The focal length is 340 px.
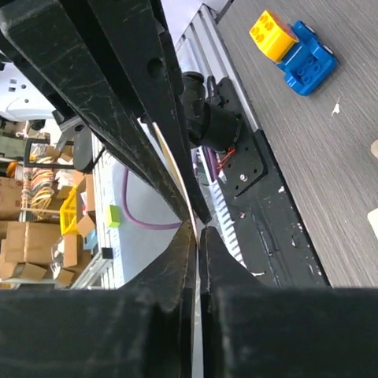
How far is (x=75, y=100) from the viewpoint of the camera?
0.457 feet

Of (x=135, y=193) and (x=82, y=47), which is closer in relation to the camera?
(x=82, y=47)

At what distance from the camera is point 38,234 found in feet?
10.502

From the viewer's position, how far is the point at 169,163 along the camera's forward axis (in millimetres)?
165

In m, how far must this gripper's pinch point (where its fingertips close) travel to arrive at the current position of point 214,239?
0.032

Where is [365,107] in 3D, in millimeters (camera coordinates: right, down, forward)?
(188, -87, 352)

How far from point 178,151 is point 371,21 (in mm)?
331

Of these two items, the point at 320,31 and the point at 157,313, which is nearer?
the point at 157,313

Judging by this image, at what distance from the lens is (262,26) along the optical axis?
395 mm

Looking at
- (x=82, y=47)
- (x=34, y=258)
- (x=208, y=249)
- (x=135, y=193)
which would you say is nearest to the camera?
(x=208, y=249)

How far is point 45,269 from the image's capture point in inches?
123.14

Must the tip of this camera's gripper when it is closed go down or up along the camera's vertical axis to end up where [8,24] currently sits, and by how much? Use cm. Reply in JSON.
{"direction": "up", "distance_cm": 7.3}

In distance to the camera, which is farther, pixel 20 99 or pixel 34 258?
pixel 34 258

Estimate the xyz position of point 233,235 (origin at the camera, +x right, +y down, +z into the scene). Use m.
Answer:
(0.065, 0.067, 0.488)

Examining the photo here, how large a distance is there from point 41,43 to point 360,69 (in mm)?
349

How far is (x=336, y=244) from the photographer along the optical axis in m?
0.356

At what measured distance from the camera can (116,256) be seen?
82.2cm

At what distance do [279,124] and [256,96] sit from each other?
0.238ft

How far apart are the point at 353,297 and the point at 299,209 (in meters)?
0.388

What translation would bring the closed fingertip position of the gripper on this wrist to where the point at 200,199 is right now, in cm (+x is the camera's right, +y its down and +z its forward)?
(0.1, -1.2, 2.1)

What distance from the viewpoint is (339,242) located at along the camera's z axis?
0.353 m

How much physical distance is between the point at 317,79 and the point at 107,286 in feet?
2.233

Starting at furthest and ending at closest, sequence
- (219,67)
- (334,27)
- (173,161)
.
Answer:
1. (219,67)
2. (334,27)
3. (173,161)

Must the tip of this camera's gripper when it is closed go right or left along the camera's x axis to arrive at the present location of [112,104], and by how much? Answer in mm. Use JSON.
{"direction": "left", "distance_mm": 37}

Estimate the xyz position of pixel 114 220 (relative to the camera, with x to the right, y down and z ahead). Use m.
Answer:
(-0.177, 0.075, 0.826)

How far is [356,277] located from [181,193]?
0.253m

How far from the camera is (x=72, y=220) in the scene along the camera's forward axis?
2.976 meters
